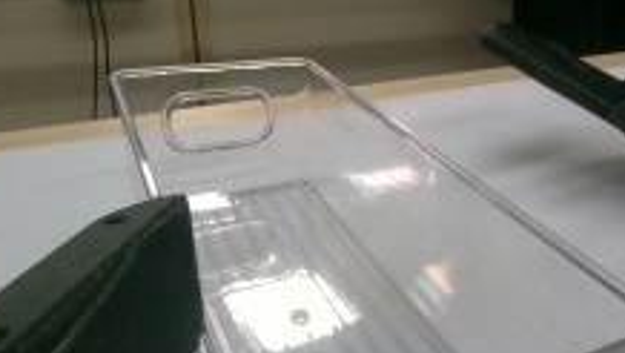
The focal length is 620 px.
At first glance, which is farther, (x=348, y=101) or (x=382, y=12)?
(x=382, y=12)

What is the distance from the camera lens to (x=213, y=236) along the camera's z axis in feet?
1.06

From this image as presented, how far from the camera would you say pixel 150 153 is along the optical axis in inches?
13.46

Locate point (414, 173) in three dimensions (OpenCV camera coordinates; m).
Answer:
(0.040, -0.001, 0.241)

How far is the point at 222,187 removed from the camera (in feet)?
1.18

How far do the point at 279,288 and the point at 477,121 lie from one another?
0.25 meters

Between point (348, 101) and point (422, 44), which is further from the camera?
point (422, 44)

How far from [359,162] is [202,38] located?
53.91 inches

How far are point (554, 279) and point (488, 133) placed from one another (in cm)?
28.6

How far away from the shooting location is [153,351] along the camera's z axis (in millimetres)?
84

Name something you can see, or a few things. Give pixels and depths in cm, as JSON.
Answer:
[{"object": "held case", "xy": [603, 99], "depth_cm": 32.6}]

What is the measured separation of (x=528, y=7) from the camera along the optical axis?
151.8cm

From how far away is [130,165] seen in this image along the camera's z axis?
40.7 cm

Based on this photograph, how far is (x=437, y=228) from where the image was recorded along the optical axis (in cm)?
23.3

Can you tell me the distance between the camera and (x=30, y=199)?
37.4cm

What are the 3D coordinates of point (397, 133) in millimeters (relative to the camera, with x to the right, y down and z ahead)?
(35, -17, 249)

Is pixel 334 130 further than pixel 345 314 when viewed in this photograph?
Yes

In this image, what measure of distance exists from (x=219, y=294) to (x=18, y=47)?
4.258 ft
